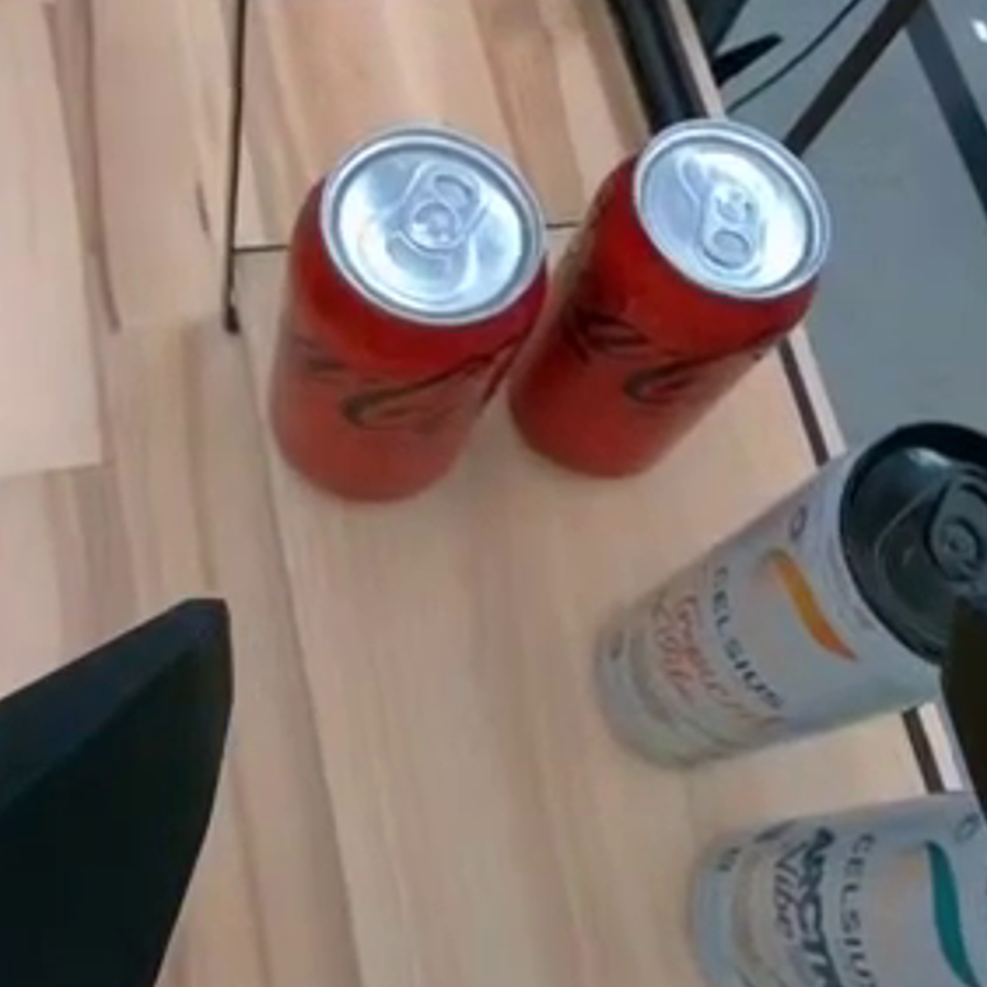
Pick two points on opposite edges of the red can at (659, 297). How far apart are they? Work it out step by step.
Real span ≈ 5.9 cm
Edges: (572, 254), (766, 351)
Apparent span = sqrt((766 - 572)^2 + (351 - 254)^2) = 217 px
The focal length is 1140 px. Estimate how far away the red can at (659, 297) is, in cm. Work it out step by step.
Depth = focal length * real span / apparent span = 1140 * 5.9 / 217 = 31.0 cm
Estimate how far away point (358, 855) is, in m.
0.331
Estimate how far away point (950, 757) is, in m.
0.391
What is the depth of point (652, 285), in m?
0.291
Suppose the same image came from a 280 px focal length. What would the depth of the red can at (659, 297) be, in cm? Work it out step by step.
Depth = focal length * real span / apparent span = 280 * 5.9 / 217 = 7.6 cm
